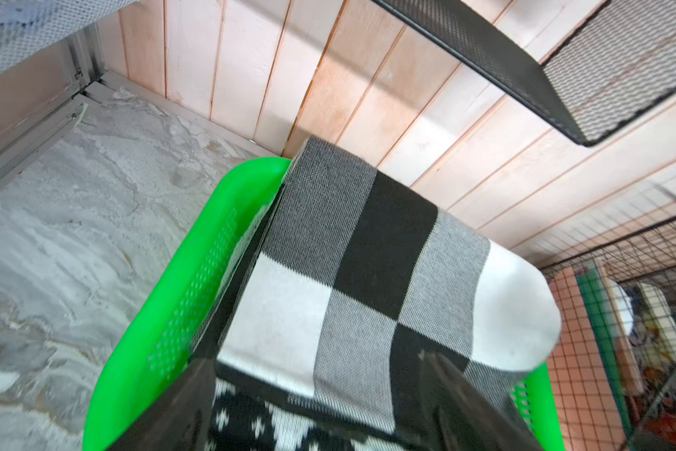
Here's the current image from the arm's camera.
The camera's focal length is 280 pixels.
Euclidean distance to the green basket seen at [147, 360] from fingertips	5.5 inches
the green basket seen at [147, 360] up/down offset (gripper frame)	down by 2.8 inches
